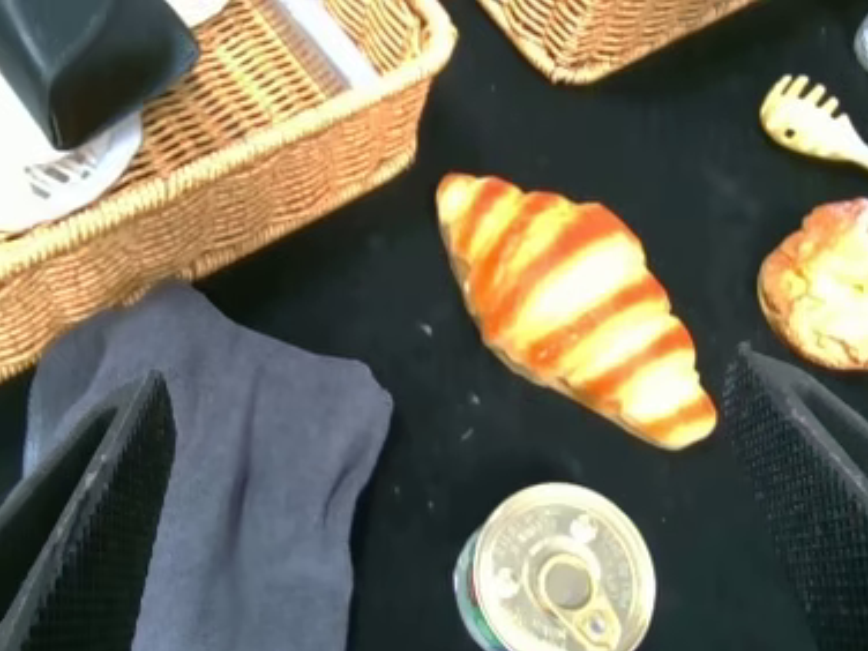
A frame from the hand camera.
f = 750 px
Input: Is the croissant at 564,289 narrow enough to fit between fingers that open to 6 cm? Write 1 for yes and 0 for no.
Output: 0
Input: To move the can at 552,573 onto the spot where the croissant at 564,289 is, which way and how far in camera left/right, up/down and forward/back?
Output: right: 1.3 cm, up: 10.5 cm and forward: 3.7 cm
